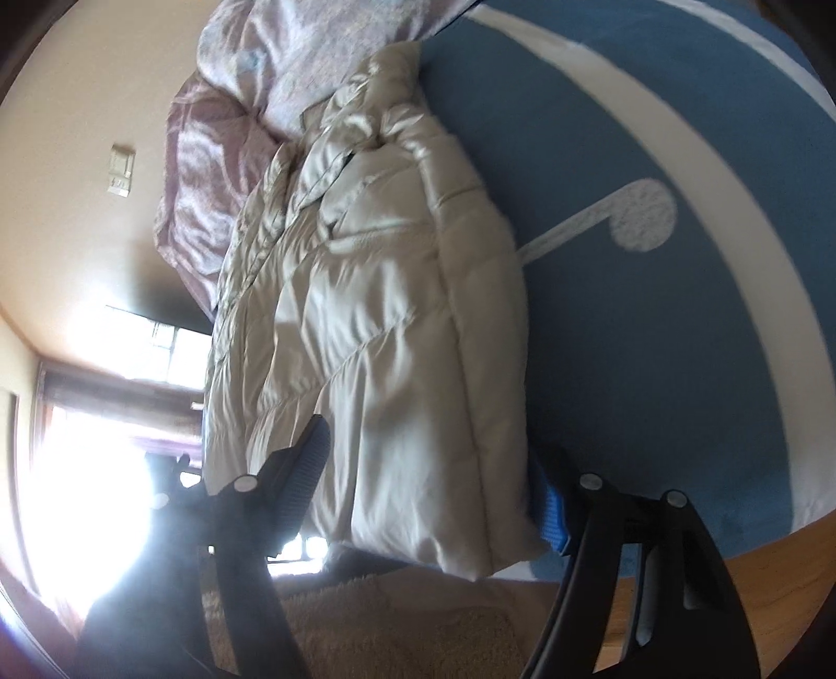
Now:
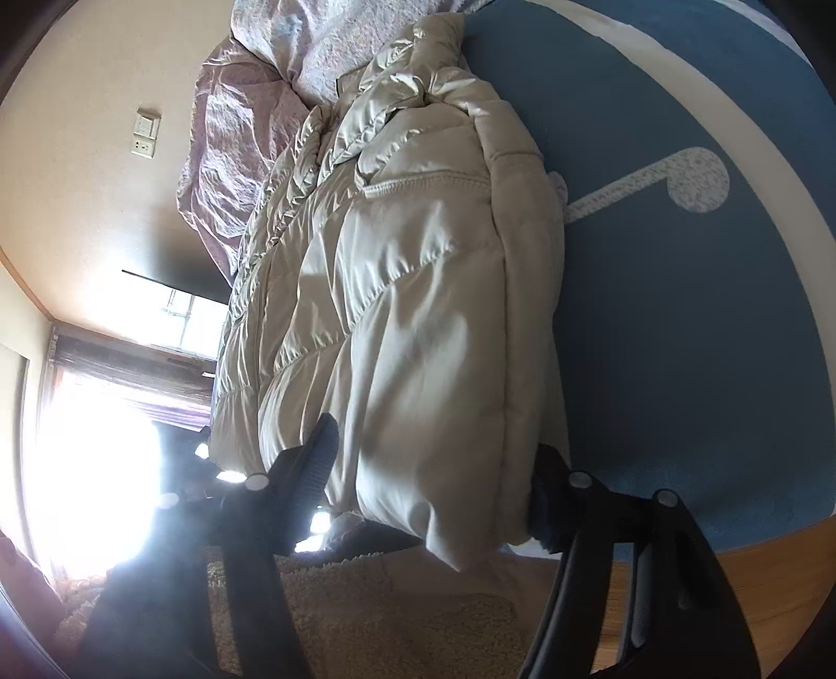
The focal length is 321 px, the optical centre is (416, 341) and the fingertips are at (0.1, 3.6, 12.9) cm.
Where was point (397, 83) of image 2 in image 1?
[350, 127]
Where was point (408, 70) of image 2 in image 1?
[362, 111]
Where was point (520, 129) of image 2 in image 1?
[465, 167]
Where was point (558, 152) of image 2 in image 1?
[510, 189]
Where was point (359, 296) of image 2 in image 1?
[336, 351]
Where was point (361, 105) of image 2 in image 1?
[319, 149]
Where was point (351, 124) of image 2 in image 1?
[312, 168]
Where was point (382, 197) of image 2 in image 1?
[345, 254]
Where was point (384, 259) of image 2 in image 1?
[354, 322]
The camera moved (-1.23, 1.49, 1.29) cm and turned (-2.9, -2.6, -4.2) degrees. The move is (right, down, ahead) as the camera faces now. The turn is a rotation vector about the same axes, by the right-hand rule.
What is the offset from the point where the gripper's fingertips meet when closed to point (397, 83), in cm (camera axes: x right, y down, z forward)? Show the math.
In image 1: (350, 127)
Lens distortion: too large to triangulate
Depth by eye ≈ 18.5 cm
Right of the camera ≈ -1.4 cm
Down from the camera ≈ -19.6 cm
From the fingertips = (right, down, depth) − fingertips = (-1.4, -19.6, 18.5) − (0.1, 3.6, 12.9) = (-1.5, -23.2, 5.6) cm
Would the fingertips close on that exact spot? no
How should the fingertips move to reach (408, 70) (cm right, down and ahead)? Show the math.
In image 1: (362, 111)
Lens distortion: too large to triangulate
Depth by eye ≈ 17.7 cm
Right of the camera ≈ -0.6 cm
Down from the camera ≈ -20.4 cm
From the fingertips = (right, down, depth) − fingertips = (-0.6, -20.4, 17.7) − (0.1, 3.6, 12.9) = (-0.7, -24.0, 4.8) cm
Would the fingertips close on that exact spot? no
